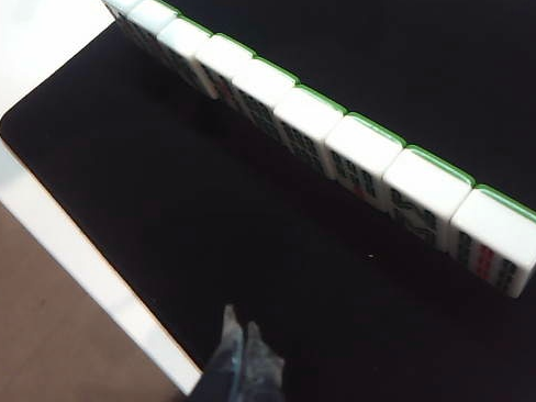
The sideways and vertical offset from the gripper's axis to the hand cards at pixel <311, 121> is 1.6 cm right and 3.6 cm down.
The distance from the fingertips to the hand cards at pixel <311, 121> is 15.0 cm.
